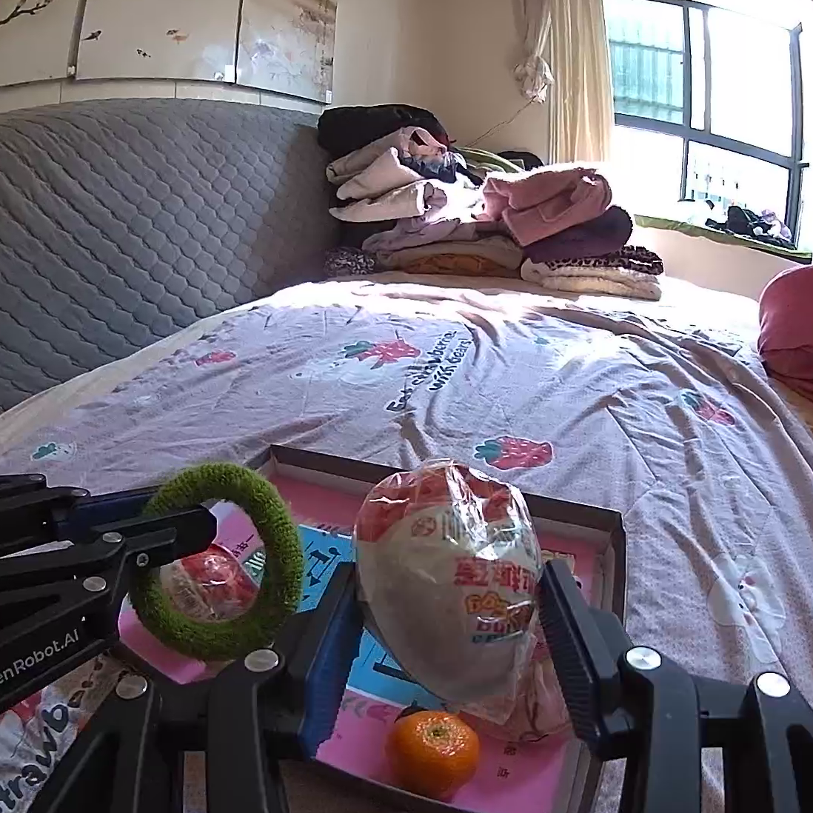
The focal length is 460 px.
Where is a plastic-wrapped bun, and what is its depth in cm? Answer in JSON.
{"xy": [448, 553], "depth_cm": 10.1}
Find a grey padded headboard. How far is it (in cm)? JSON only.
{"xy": [94, 243], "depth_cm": 58.6}
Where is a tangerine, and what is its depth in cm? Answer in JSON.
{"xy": [431, 751], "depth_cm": 15.8}
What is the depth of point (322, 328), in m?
0.723
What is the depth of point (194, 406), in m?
0.496
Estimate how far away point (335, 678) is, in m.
0.085
